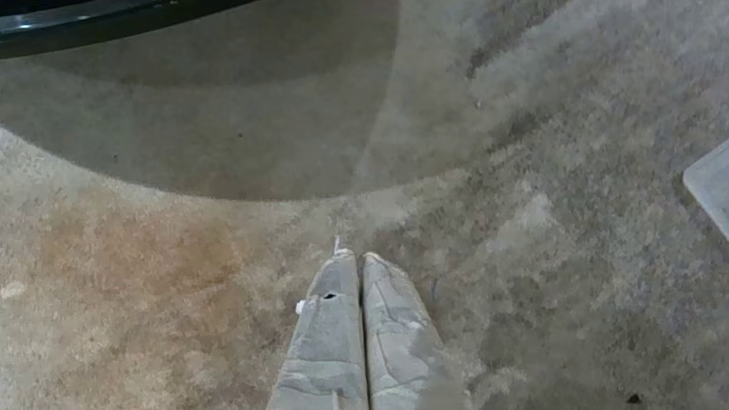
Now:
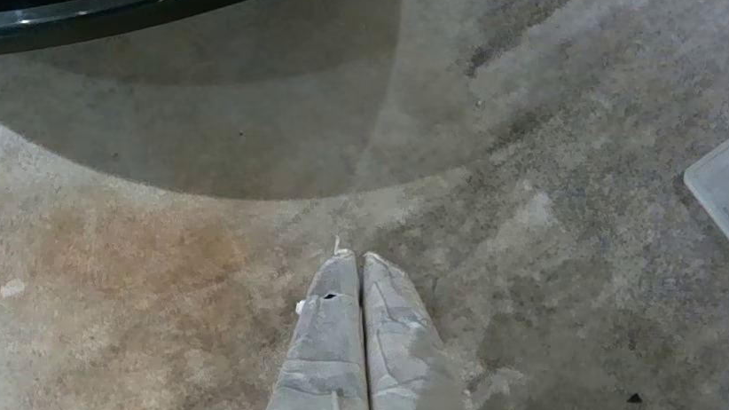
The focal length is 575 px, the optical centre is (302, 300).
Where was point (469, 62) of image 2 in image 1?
[468, 63]
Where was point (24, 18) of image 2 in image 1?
[24, 23]
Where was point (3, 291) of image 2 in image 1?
[3, 293]
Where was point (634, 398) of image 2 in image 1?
[633, 398]
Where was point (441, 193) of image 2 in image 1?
[440, 194]
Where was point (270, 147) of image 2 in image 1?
[270, 149]
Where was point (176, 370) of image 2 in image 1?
[175, 372]
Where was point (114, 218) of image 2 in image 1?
[114, 220]
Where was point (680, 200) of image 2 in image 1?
[679, 200]
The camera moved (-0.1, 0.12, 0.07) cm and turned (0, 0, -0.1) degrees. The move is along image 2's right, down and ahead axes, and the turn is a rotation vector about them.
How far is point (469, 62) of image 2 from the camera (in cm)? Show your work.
Match in image 1: (468, 63)
Lens distortion: small
Corrected for the turn = (468, 63) rotated by (0, 0, 0.1) degrees = (468, 63)
Disparity in x = 468 - 469 = -1 px, too small to triangulate
Depth ≈ 66.7 cm
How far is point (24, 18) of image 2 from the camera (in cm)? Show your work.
Match in image 1: (24, 23)
Lens distortion: small
Corrected for the turn = (24, 23) rotated by (0, 0, 0.1) degrees = (24, 23)
Disparity in y = 23 - 18 = 5 px, too small to triangulate
Depth ≈ 19.8 cm
